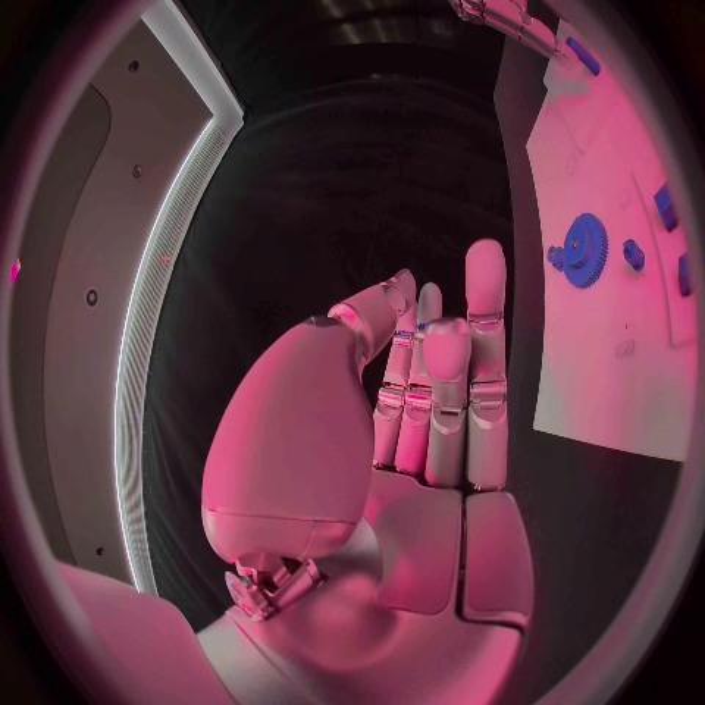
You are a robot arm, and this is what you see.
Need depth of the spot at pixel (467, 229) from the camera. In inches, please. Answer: around 21.9 inches
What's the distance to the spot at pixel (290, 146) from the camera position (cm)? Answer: around 78.7 centimetres
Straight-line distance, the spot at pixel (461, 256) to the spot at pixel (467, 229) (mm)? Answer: around 93 millimetres
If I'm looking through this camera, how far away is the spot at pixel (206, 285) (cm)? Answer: around 81.1 centimetres
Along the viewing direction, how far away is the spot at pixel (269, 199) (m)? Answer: around 0.766 metres
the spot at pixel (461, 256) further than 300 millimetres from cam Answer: yes
